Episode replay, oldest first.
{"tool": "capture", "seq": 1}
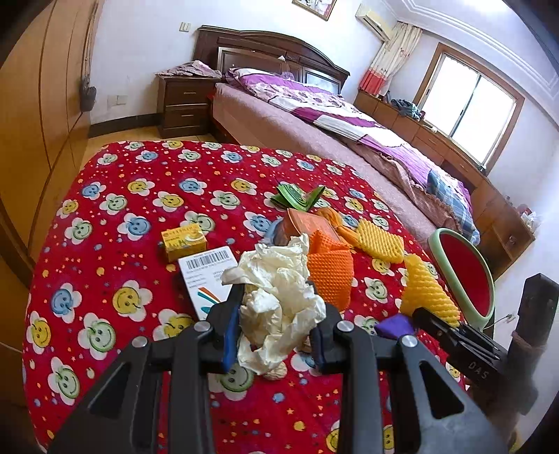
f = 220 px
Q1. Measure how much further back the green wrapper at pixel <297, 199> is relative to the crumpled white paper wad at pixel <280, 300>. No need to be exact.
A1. 211 mm

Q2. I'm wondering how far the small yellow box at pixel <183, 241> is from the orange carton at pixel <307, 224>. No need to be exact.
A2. 118 mm

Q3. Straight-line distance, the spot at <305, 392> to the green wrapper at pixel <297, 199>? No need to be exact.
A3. 244 mm

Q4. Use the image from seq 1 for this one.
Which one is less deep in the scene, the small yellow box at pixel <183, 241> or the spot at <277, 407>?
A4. the spot at <277, 407>

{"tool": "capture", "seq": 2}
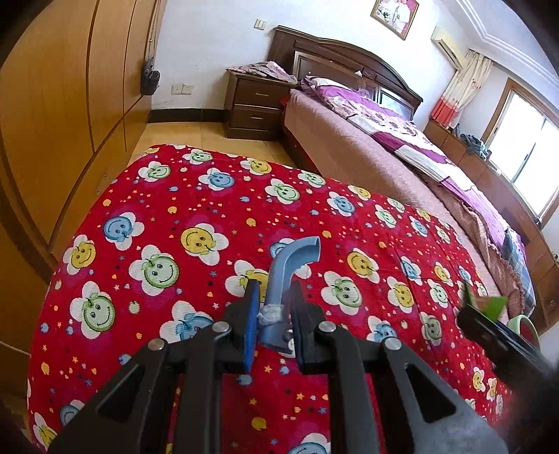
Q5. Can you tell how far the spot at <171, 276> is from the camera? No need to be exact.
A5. 137 mm

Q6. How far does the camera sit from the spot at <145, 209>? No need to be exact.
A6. 168 mm

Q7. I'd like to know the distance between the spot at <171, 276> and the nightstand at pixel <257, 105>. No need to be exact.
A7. 1550 mm

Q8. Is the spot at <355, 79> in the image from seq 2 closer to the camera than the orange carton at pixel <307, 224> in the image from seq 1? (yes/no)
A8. no

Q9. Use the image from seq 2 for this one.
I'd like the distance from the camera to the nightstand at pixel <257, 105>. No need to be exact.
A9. 1364 mm

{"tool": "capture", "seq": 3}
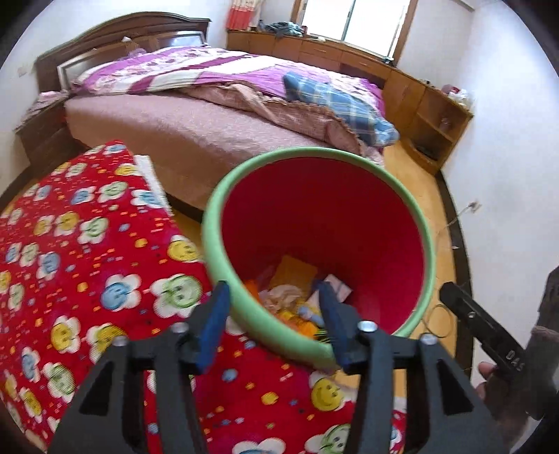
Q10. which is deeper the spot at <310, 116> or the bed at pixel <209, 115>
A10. the bed at pixel <209, 115>

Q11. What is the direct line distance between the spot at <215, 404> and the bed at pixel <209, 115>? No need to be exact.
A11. 692 mm

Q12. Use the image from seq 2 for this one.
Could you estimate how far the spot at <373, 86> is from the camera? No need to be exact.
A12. 1695 mm

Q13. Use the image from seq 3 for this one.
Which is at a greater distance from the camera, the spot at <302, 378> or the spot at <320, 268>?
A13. the spot at <320, 268>

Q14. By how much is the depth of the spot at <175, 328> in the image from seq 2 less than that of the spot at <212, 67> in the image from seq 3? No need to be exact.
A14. 843 mm

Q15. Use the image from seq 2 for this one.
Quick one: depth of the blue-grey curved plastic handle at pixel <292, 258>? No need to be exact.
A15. 127 mm

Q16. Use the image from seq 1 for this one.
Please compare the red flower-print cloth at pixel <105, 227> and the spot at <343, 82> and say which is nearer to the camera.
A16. the red flower-print cloth at pixel <105, 227>

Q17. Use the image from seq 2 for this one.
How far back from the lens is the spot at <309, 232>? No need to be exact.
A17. 204 mm

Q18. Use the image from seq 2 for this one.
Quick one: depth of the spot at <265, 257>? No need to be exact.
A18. 171 mm

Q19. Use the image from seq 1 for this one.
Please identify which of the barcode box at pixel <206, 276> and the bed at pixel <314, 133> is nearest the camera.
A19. the barcode box

